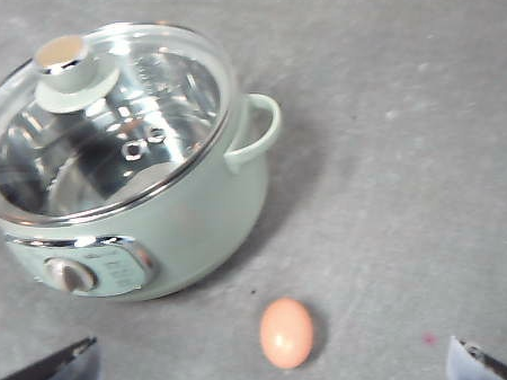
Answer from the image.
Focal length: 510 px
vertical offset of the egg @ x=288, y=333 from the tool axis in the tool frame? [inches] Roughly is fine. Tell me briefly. Move the gripper 5 in down.
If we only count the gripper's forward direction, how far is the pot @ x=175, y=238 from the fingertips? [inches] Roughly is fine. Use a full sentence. In the pointing direction, the distance still to close between the jaws and the pot @ x=175, y=238 is 10 in.
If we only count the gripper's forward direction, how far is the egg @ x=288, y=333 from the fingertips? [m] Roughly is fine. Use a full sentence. Measured along the approach axis, the fingertips are short of the egg @ x=288, y=333 by 0.23 m.
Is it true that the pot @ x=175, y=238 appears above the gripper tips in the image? Yes.
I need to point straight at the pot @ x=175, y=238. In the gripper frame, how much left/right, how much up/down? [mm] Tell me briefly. Move 88 mm to the left and 63 mm down.
